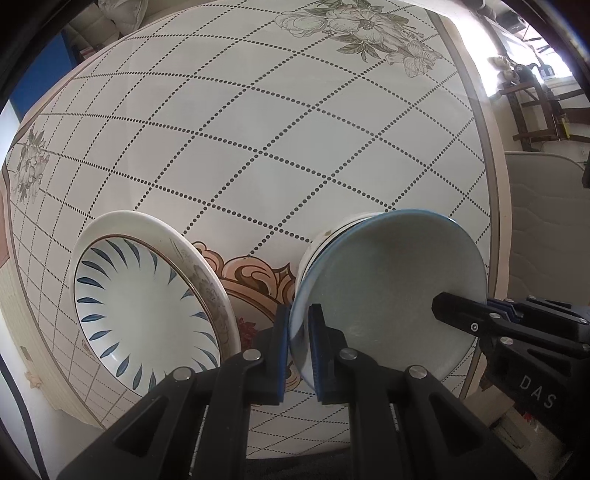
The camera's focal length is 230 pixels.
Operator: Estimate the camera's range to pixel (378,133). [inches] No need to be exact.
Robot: 7
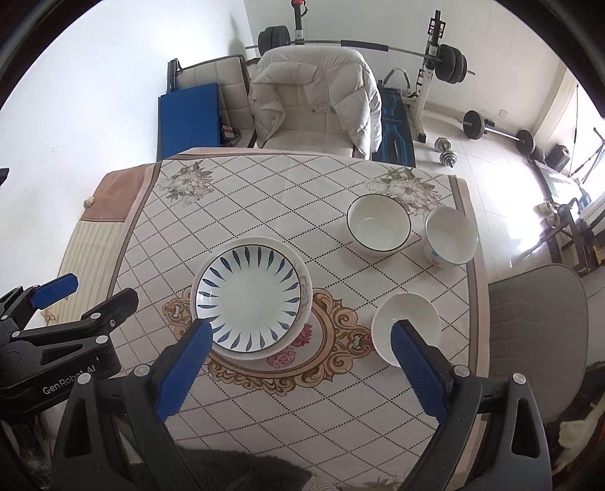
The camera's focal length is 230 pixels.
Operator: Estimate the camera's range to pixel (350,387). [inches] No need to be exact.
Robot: 13
